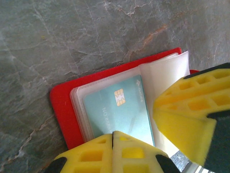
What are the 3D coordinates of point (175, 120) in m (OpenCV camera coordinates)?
(0.038, 0.020, 0.086)

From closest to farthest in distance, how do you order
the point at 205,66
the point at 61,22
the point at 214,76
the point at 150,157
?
1. the point at 150,157
2. the point at 61,22
3. the point at 214,76
4. the point at 205,66

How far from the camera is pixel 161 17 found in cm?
15.6

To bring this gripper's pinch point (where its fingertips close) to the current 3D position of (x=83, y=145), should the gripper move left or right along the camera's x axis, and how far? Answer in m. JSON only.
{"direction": "left", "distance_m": 0.017}

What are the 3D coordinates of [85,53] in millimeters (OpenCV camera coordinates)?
(-18, -22, 94)

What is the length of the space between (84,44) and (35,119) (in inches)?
2.15

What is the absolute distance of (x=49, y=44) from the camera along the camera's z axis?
7.9 centimetres

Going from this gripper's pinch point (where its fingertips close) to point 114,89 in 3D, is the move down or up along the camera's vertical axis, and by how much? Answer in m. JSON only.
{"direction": "up", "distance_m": 0.033}

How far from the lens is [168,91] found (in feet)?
0.36

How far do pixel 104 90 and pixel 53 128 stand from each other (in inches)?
1.48

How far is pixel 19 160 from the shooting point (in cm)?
7.0

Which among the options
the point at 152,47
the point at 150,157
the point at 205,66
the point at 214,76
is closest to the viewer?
the point at 150,157

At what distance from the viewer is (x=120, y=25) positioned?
0.12 meters

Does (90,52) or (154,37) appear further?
(154,37)

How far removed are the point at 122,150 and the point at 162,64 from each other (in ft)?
0.29

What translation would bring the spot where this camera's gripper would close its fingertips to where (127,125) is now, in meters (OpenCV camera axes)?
(0.009, -0.006, 0.012)

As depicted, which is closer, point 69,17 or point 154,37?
point 69,17

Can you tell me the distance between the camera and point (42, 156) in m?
0.08

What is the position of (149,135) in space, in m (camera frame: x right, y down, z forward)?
(0.031, 0.043, 0.124)

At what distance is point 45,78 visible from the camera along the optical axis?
0.255ft

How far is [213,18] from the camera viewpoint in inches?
11.35

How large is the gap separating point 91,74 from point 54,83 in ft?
0.08

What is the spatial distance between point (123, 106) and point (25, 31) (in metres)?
0.07

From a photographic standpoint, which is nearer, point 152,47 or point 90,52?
point 90,52

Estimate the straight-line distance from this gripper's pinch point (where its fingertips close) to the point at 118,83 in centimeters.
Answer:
3.8

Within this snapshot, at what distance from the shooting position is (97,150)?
7.1cm
